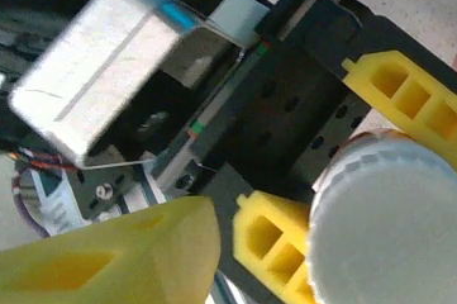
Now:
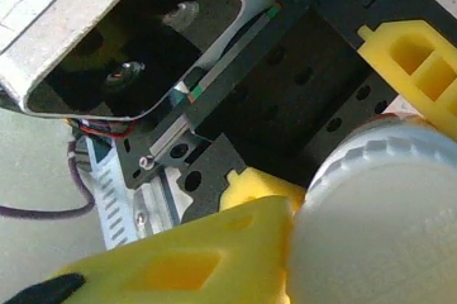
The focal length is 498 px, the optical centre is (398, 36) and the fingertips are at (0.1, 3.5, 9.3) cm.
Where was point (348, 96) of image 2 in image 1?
[329, 117]
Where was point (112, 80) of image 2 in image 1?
[142, 130]
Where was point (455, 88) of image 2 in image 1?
[428, 106]
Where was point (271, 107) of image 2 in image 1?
[263, 133]
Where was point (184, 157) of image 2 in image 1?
[187, 187]
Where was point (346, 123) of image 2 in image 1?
[327, 140]
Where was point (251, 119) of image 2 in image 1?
[247, 146]
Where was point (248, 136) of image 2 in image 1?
[247, 161]
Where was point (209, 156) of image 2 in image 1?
[217, 184]
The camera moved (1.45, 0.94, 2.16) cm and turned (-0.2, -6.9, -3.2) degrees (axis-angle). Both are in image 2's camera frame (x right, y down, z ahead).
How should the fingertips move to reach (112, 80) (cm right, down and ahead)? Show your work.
Same point in image 1: (142, 130)
Lens distortion: small
Corrected for the turn = (142, 130) rotated by (0.2, 6.9, 3.2) degrees = (209, 111)
Disparity in x = 209 - 112 = 97 px
Pixels from centre = 209 - 398 = -189 px
Depth = (focal length · move right - pixels from centre · move ahead) / disparity = (498 · 1.45 - (-189) · 2.16) / 97 = (722.1 - (-408.24)) / 97 = 1130.34 / 97 = 11.7 cm
Right of the camera = (x - centre x) · depth / focal length = (112 - 398) · 11.7 / 498 = -6.7 cm
Down from the camera = (y - centre y) · depth / focal length = (80 - 36) · 11.7 / 498 = 1.0 cm
From the fingertips = (right, down, depth) - fingertips = (-6.7, 1.0, 11.7) - (0.1, 3.5, 9.3) = (-6.8, -2.5, 2.4) cm
Between the fingers? no
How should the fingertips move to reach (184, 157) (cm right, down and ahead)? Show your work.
Same point in image 1: (187, 187)
Lens distortion: small
Corrected for the turn = (187, 187) rotated by (0.2, 6.9, 3.2) degrees = (247, 169)
Disparity in x = 247 - 184 = 63 px
Pixels from centre = 247 - 398 = -151 px
Depth = (focal length · move right - pixels from centre · move ahead) / disparity = (498 · 1.45 - (-151) · 2.16) / 63 = (722.1 - (-326.16)) / 63 = 1048.26 / 63 = 16.6 cm
Right of the camera = (x - centre x) · depth / focal length = (184 - 398) · 16.6 / 498 = -7.1 cm
Down from the camera = (y - centre y) · depth / focal length = (157 - 36) · 16.6 / 498 = 4.0 cm
From the fingertips = (right, down, depth) - fingertips = (-7.1, 4.0, 16.6) - (0.1, 3.5, 9.3) = (-7.2, 0.5, 7.3) cm
Between the fingers? no
